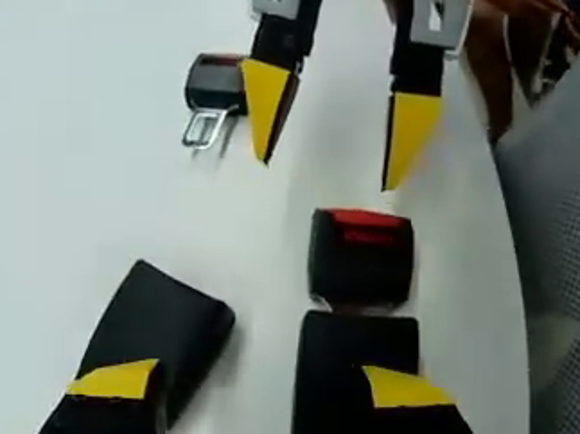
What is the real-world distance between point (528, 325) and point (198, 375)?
0.660 ft

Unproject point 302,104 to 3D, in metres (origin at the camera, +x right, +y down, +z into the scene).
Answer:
(0.010, -0.079, 0.262)

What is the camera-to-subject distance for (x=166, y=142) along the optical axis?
243 mm

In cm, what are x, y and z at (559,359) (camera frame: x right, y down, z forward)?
(16.2, 8.8, 17.6)

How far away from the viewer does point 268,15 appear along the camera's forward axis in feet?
0.535

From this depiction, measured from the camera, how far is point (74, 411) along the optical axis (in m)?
0.072

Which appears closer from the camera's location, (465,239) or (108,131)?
(465,239)

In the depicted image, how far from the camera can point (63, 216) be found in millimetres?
211

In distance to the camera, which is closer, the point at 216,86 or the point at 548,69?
the point at 216,86

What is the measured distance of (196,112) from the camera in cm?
25.5

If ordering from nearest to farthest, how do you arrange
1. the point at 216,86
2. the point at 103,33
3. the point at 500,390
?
the point at 500,390, the point at 216,86, the point at 103,33

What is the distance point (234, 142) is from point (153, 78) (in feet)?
0.341

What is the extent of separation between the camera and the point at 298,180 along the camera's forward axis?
229 mm

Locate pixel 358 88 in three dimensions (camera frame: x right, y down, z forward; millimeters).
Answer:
(53, -95, 273)

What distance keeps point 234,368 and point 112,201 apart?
0.414ft

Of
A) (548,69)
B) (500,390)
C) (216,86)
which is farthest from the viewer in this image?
(548,69)

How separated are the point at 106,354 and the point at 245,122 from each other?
172 mm

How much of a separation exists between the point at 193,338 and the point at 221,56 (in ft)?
0.656

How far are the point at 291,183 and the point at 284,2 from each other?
105 mm

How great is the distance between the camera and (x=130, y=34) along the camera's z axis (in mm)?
318

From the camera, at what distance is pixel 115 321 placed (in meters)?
0.150

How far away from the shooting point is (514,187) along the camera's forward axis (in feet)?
0.788

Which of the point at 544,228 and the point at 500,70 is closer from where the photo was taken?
the point at 544,228
